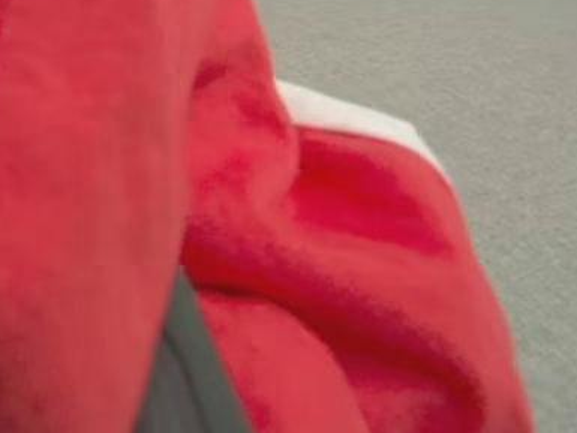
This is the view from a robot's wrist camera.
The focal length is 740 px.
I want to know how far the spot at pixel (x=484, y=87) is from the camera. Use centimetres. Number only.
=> 40.9
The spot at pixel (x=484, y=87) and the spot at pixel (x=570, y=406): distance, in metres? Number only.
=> 0.202
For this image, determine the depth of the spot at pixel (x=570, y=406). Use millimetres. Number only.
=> 249
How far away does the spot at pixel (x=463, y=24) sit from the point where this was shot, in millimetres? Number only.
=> 468
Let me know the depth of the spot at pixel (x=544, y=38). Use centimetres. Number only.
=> 49.3
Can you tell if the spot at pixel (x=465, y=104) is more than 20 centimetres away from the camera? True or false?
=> True
